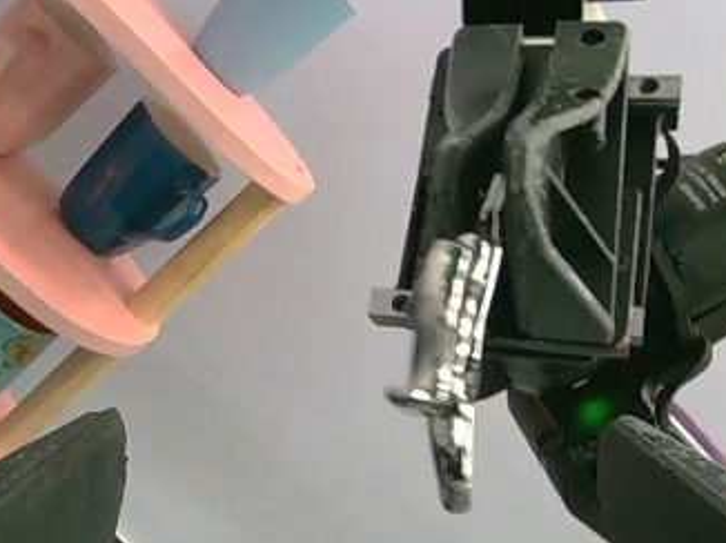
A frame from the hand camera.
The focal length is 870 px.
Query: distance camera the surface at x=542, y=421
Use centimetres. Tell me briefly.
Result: Relative to the camera, the surface at x=542, y=421 sits at a depth of 36.2 cm.
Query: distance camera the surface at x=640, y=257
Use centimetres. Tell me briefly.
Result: Relative to the camera, the surface at x=640, y=257 sits at a depth of 25.4 cm.
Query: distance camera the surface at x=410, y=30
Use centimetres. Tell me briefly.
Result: Relative to the camera, the surface at x=410, y=30 sits at a depth of 75.9 cm.
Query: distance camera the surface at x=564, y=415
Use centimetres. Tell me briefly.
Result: Relative to the camera, the surface at x=564, y=415 sits at a depth of 35.1 cm.
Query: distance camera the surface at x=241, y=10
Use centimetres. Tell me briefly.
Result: Relative to the camera, the surface at x=241, y=10 sits at a depth of 62.8 cm.
